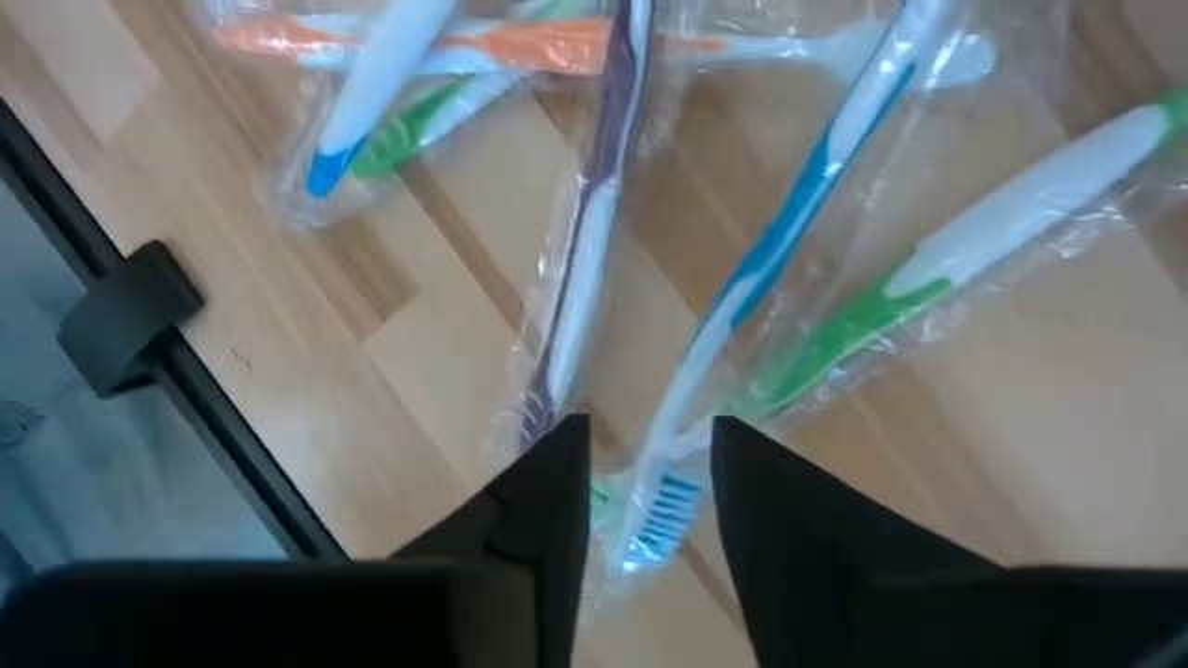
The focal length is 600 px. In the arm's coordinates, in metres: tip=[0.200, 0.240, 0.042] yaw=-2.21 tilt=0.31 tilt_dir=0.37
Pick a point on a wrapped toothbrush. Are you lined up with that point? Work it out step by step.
Wrapped toothbrush: pixel (752, 344)
Spot straight below the gripper: (685, 370)
Error right in the picture ≈ 0.017 m
Error up in the picture ≈ 0.008 m
Picture right, in the arm's axes = (cos(yaw), sin(yaw)) = (cos(-2.21), sin(-2.21)) = (-0.597, -0.803)
Picture up, in the arm's axes = (-sin(yaw), cos(yaw)) = (0.803, -0.597)
Move = error right · picture right + error up · picture up = 0.017 · (-0.597, -0.803) + 0.008 · (0.803, -0.597) = (-0.004, -0.018) m
Goal = tip + move = (0.200, 0.240) + (-0.004, -0.018) = (0.196, 0.222) m
Distance to move = √((-0.004)² + (-0.018)²) = 0.018 m
Lined up (within 0.02 m)? 0.018 < 0.02, so yes
